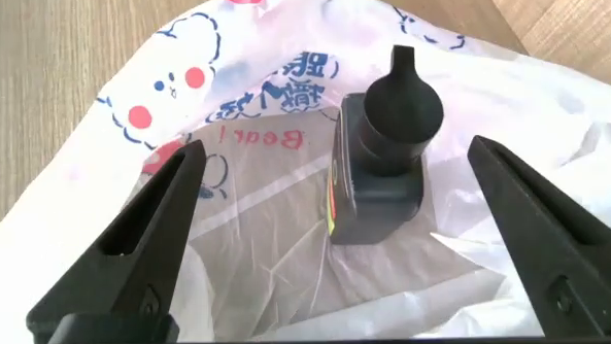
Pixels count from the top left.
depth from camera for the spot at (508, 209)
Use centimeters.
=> 9.8 cm
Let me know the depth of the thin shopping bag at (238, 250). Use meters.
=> 0.237 m
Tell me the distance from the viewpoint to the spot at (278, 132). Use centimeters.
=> 26.7 cm
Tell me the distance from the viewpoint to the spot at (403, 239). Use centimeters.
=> 24.5 cm
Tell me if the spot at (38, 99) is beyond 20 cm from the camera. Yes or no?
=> Yes
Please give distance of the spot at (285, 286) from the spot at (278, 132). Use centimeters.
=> 11.6 cm
